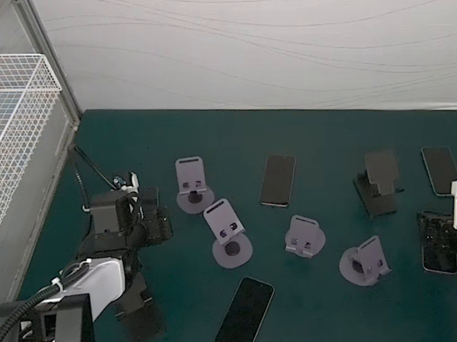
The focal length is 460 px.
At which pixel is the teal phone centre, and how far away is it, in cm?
(237, 334), 88.0 cm
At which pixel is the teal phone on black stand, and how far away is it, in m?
(153, 218), 0.846 m
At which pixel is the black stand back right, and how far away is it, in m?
(377, 190), 0.992 m
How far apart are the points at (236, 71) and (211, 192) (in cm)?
31.1
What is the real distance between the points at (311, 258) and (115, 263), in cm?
43.1
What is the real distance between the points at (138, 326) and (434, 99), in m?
0.906
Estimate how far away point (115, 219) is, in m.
0.718
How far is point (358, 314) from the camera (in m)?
0.894
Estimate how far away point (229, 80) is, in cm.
118.2
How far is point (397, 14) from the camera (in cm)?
103.5
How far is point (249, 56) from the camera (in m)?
1.128
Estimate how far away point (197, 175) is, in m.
1.000
